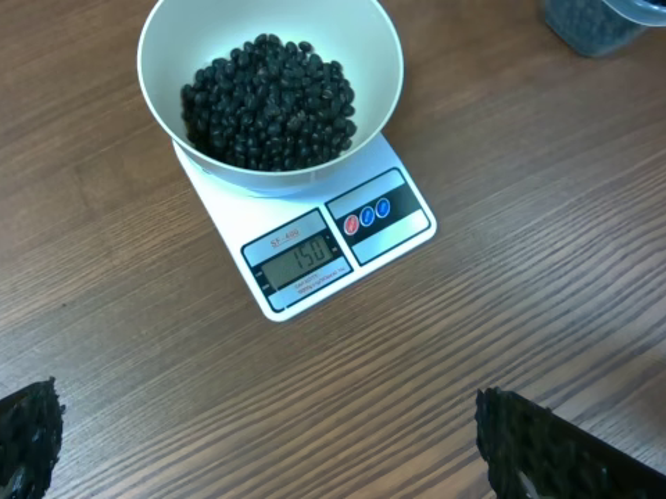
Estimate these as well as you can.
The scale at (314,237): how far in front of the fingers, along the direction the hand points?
23.5 cm
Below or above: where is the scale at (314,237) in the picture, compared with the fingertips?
above
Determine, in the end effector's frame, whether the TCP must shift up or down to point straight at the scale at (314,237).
down
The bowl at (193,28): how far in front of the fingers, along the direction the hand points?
28.5 cm
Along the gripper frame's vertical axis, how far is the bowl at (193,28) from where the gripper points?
up: 7.4 cm
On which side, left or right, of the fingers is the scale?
right
